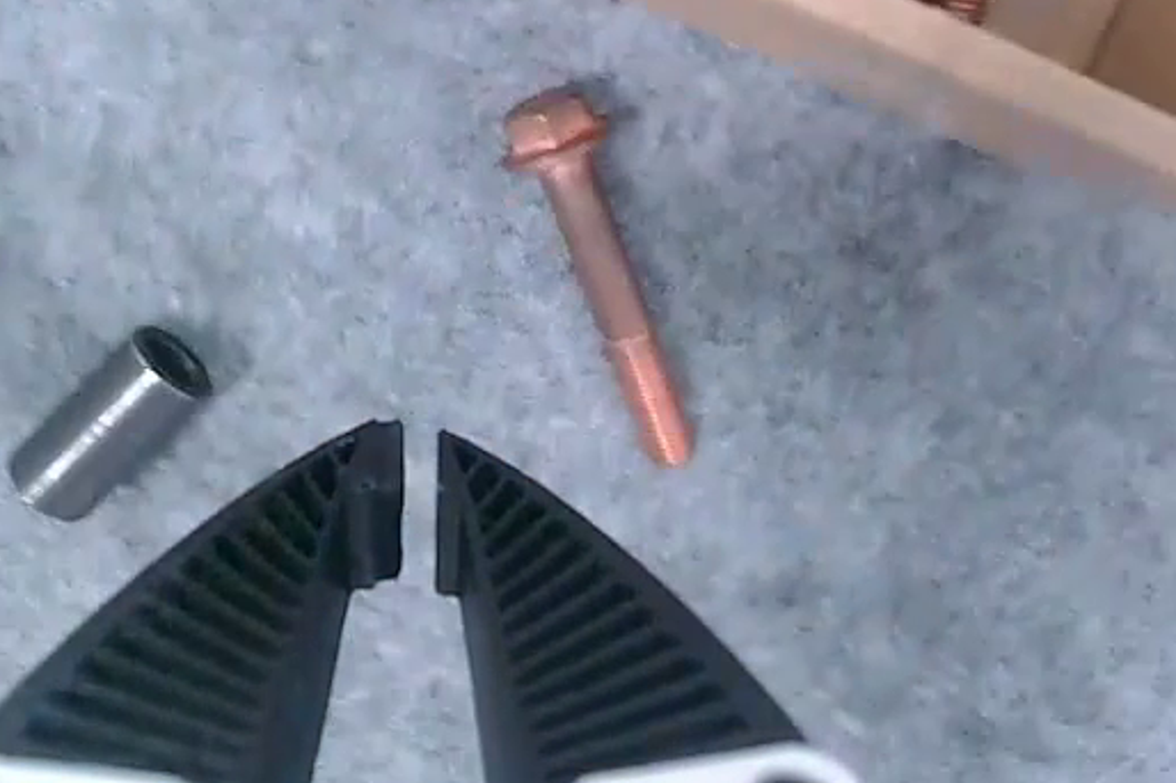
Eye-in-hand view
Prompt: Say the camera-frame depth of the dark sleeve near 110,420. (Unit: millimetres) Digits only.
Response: 179

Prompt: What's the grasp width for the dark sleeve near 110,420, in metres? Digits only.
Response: 0.017

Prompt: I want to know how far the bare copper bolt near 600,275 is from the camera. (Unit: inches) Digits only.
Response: 7.3

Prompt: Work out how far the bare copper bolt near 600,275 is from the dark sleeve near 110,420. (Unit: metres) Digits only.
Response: 0.089

